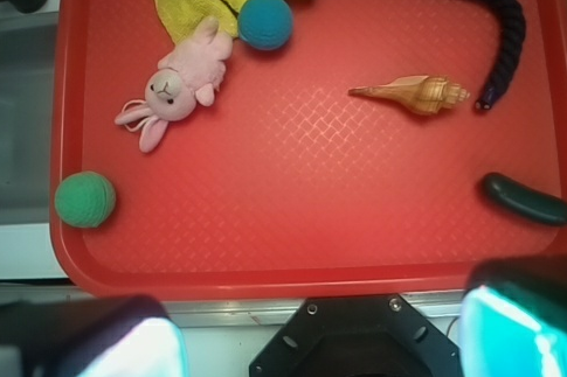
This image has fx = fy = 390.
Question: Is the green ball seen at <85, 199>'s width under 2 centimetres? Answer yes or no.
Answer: no

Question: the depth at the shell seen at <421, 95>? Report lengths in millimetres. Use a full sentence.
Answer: The shell seen at <421, 95> lies at roughly 276 millimetres from the camera.

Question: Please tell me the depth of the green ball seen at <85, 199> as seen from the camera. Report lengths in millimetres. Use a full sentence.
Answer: From where the picture was taken, the green ball seen at <85, 199> is about 256 millimetres away.

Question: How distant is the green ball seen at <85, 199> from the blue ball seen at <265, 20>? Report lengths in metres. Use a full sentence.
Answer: The 3D distance between the blue ball seen at <265, 20> and the green ball seen at <85, 199> comes to 0.174 metres.

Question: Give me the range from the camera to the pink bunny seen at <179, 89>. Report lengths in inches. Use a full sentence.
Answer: The depth of the pink bunny seen at <179, 89> is 10.5 inches.

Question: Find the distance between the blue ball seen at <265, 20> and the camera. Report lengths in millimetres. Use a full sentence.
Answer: Seen from the camera, the blue ball seen at <265, 20> lies at a depth of 267 millimetres.

